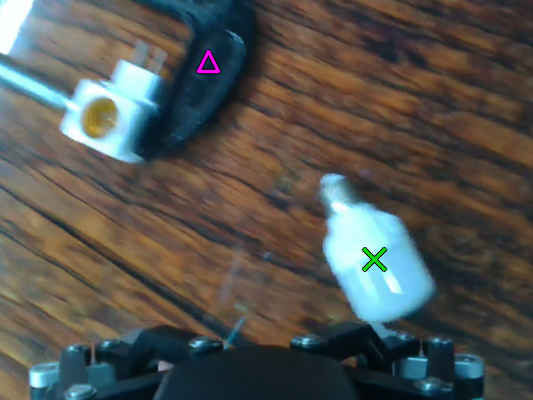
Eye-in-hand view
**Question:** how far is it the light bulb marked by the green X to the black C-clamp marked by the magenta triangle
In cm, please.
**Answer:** Roughly 16.5 centimeters.

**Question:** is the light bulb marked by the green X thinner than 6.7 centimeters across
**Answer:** Yep.

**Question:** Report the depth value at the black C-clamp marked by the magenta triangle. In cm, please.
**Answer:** Roughly 36.6 centimeters.

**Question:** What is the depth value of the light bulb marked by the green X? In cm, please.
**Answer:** Roughly 32.0 centimeters.

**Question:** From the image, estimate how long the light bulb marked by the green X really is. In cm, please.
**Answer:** Roughly 9.6 centimeters.

